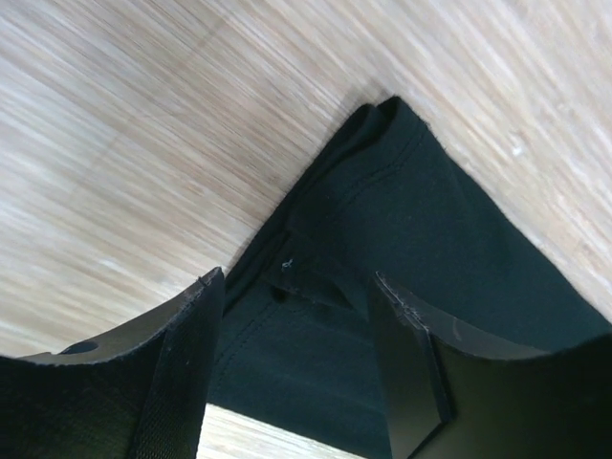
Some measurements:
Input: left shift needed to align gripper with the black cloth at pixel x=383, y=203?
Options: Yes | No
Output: No
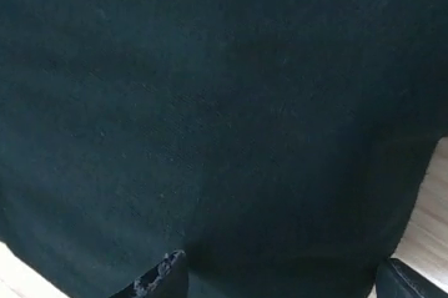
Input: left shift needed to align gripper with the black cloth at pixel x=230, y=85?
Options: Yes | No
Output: Yes
